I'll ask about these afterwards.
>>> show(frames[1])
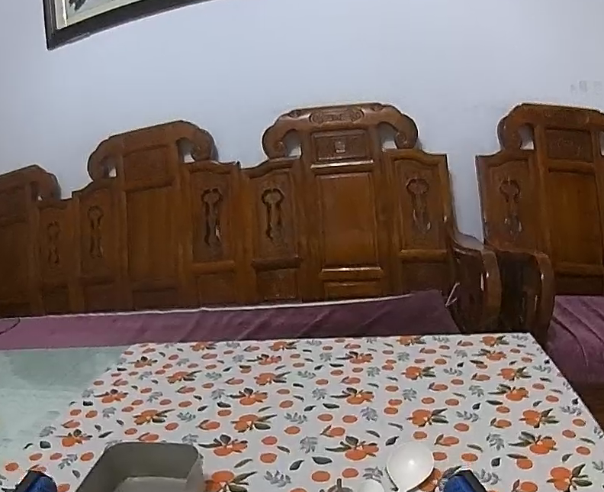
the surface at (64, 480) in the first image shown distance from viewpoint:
1.6ft.
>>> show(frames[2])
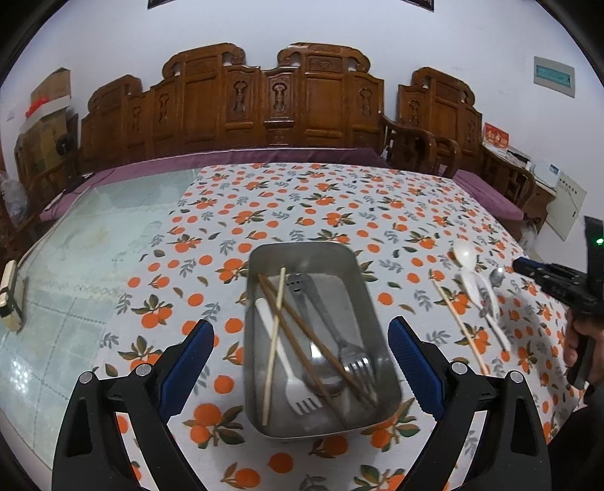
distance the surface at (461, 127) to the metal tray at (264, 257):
5.4ft.
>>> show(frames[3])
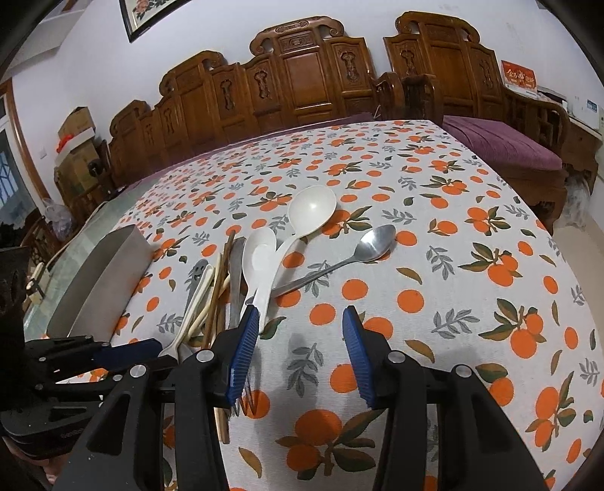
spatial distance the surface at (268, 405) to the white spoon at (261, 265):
0.4ft.
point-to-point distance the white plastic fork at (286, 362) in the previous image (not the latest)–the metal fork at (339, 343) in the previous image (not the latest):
0.2ft.
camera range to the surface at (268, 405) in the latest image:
0.4ft.
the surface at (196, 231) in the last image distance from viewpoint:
1.0ft.
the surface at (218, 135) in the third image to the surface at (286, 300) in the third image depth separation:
3.4ft.
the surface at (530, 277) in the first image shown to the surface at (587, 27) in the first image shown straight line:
3.7ft.
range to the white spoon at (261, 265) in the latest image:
0.7ft.
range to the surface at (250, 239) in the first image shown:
5.3ft.
